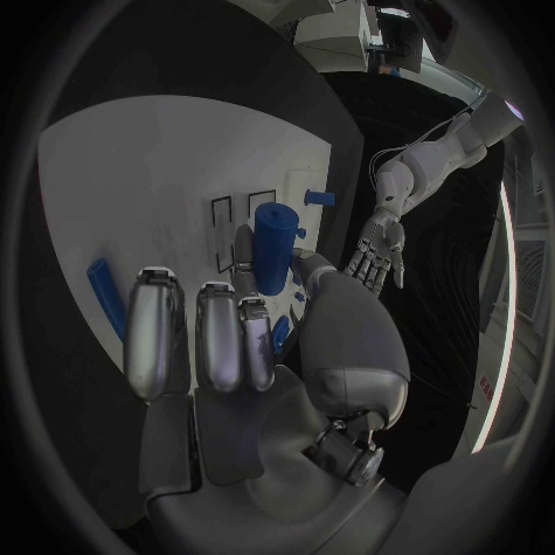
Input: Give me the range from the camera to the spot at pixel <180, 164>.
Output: 9.0cm.
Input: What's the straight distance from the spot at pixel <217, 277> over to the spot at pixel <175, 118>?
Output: 12.2cm.
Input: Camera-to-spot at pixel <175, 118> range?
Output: 7.3cm.
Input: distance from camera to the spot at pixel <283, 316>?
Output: 33.7cm.
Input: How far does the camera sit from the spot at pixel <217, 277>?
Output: 15.6cm.
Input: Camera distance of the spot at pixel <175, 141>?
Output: 8.0cm.
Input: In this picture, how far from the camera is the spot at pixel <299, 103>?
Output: 16.6cm.
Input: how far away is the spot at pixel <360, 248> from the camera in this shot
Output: 32.1cm.
